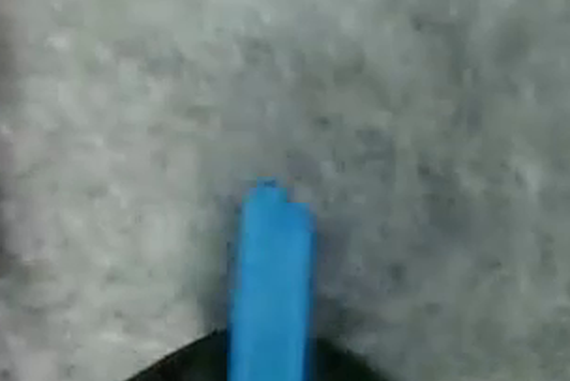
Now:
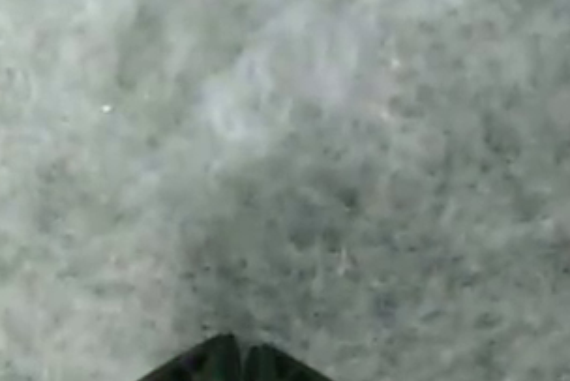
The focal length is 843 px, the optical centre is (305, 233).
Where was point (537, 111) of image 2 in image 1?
out of view
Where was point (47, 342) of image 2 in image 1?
out of view
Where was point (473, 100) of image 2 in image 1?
out of view
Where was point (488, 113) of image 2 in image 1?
out of view
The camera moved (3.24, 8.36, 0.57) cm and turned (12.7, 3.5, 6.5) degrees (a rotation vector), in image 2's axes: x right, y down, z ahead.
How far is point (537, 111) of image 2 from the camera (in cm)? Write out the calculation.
In image 1: out of view, so can't triangulate
Estimated depth ≈ 11.6 cm
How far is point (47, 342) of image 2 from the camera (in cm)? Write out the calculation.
In image 1: out of view, so can't triangulate
Estimated depth ≈ 11.8 cm
